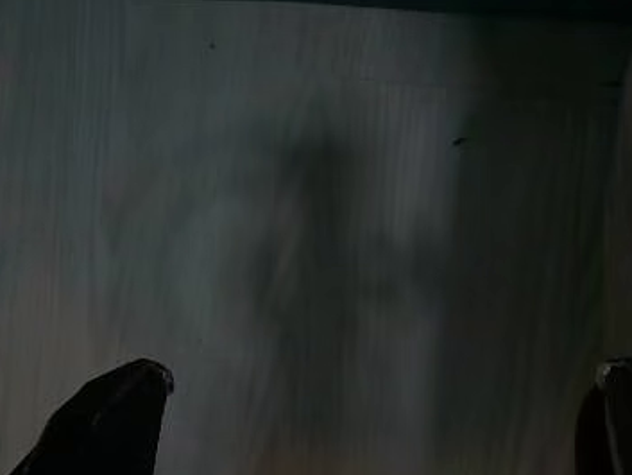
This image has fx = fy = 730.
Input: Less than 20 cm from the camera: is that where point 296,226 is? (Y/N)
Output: N
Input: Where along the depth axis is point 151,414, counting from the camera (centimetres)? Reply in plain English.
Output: Seen from the camera, point 151,414 lies at a depth of 10.4 cm.
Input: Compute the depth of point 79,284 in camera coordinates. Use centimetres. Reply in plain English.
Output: The distance between the lens and point 79,284 is 48.3 cm.
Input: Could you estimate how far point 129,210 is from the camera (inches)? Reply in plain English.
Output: Point 129,210 lies at roughly 18.7 in from the camera.
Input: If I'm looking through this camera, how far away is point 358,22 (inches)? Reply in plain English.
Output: The z-distance from the camera to point 358,22 is 17.3 in.
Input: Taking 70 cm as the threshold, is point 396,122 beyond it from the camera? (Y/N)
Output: N
